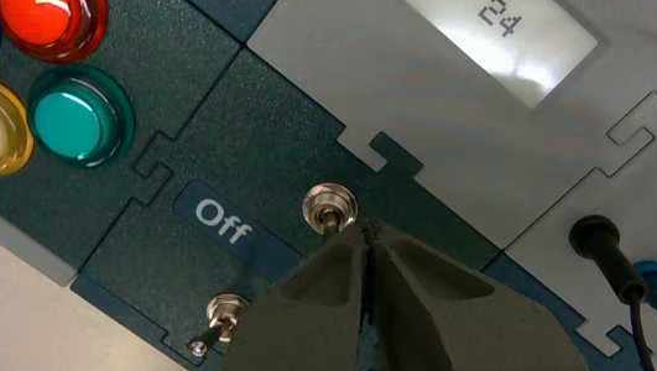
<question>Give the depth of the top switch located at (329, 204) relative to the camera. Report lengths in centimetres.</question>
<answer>16.1 cm</answer>
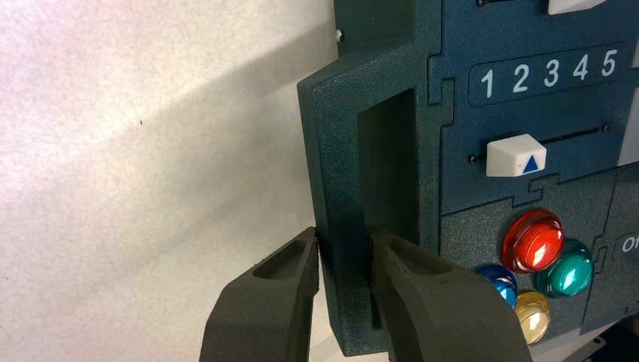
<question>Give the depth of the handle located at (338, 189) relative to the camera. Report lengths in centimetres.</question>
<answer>11.6 cm</answer>
